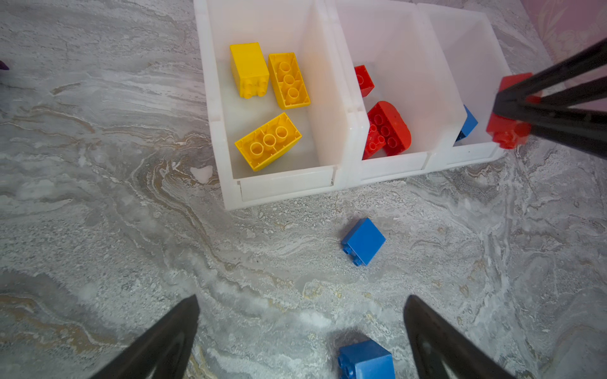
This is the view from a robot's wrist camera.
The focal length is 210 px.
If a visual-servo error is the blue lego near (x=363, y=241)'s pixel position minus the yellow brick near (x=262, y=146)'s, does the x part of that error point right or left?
right
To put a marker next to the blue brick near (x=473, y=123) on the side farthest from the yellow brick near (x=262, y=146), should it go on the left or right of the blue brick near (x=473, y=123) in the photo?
right
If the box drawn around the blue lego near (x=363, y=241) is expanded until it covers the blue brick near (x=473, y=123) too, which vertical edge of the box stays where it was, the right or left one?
left
